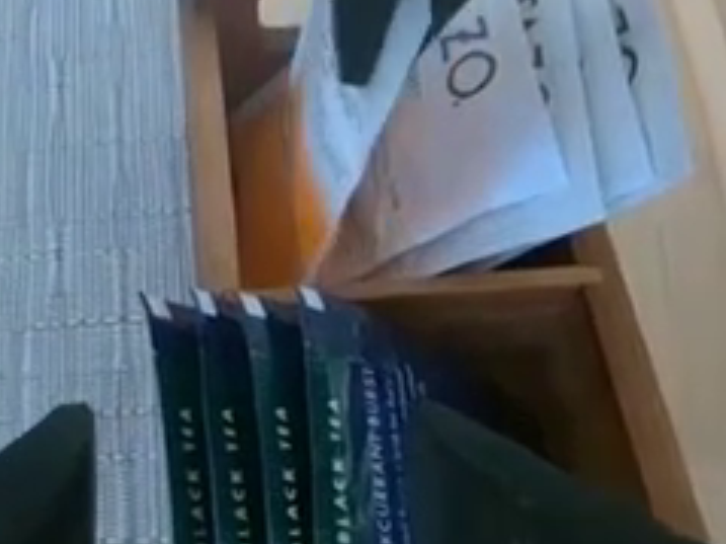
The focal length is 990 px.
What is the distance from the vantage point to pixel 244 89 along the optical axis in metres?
0.219

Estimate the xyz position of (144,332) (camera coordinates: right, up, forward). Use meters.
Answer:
(-0.054, -0.015, 0.236)

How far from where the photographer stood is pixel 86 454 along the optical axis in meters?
0.092

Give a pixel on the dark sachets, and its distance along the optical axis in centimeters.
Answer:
(293, 530), 15.3 centimeters

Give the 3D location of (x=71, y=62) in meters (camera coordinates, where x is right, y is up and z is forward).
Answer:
(-0.085, 0.061, 0.277)

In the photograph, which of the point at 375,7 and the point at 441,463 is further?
the point at 375,7

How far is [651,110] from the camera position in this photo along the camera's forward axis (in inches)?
7.26

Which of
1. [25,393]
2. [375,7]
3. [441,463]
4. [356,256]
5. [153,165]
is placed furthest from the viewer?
[153,165]

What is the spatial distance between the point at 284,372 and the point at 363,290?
0.027m

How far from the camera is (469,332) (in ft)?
0.625

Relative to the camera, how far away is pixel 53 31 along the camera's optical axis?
0.929 feet

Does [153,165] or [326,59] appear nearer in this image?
[326,59]

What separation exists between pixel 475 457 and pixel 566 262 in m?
0.107

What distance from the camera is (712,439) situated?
9.27 inches

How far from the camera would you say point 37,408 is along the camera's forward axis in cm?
22.3

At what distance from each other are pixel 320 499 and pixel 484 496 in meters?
0.074

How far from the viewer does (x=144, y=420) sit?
8.84 inches

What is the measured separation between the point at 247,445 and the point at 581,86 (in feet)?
0.295
